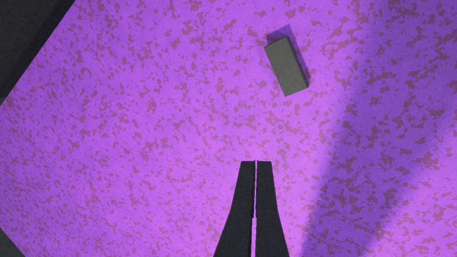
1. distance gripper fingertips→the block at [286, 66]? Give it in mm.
249 millimetres
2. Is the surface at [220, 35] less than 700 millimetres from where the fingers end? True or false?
True
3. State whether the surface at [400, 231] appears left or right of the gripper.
Right
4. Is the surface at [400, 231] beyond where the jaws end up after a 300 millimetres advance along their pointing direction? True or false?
False
